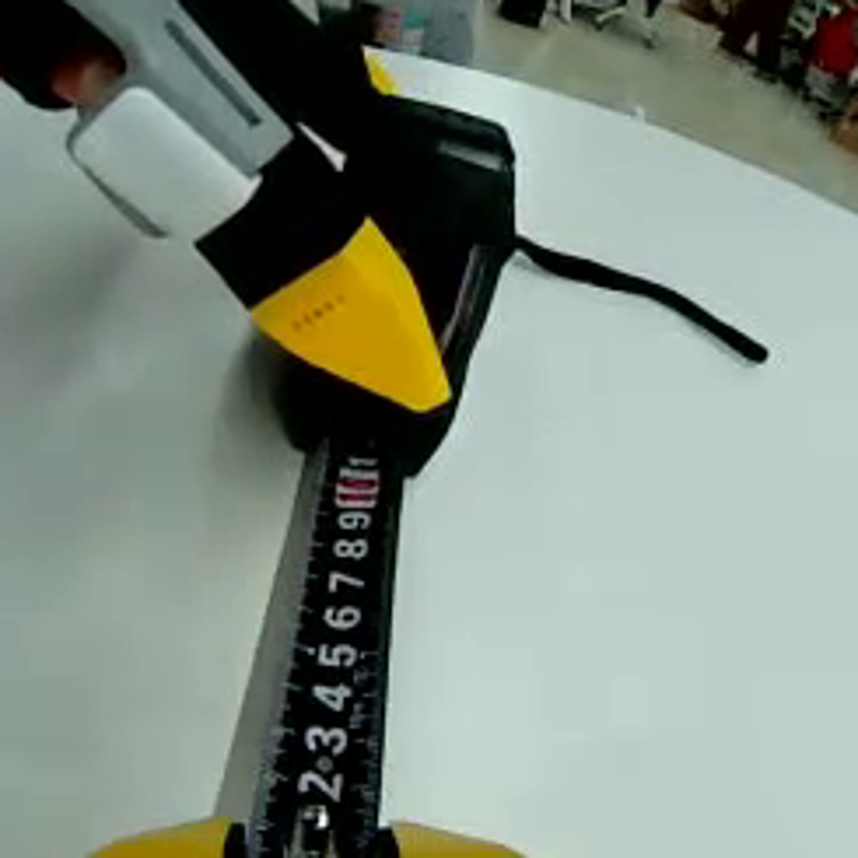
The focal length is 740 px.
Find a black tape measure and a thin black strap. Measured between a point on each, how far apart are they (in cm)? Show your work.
Black tape measure: pixel (313, 852), depth ≈ 11.5 cm
Thin black strap: pixel (555, 260), depth ≈ 28.1 cm
Difference across the image ≈ 17.9 cm
Depth difference = 28.1 - 11.5 = 16.6 cm
Straight-line distance = √(difference across the image² + depth difference²) = √(17.9² + 16.6²) = 24.4 cm
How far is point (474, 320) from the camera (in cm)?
17.6
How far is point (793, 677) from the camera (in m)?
0.178
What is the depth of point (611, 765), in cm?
15.7
